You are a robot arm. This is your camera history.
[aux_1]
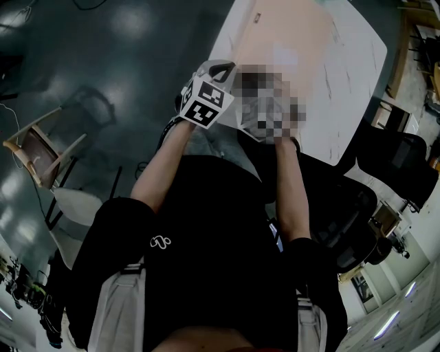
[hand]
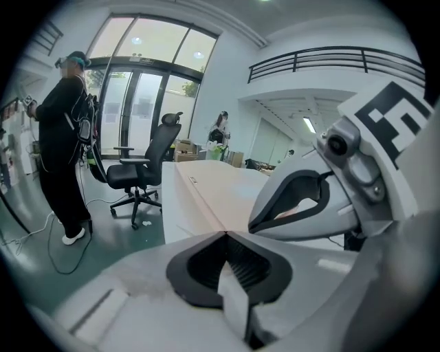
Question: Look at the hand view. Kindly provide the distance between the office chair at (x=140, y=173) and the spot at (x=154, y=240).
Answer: 0.61 metres.

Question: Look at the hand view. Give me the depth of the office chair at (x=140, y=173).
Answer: 0.72 metres.

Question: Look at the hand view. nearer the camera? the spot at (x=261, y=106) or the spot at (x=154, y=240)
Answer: The spot at (x=154, y=240).

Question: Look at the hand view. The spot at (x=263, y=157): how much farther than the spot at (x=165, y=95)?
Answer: 2.28 metres.

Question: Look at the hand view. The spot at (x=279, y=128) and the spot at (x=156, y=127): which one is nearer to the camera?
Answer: The spot at (x=156, y=127).

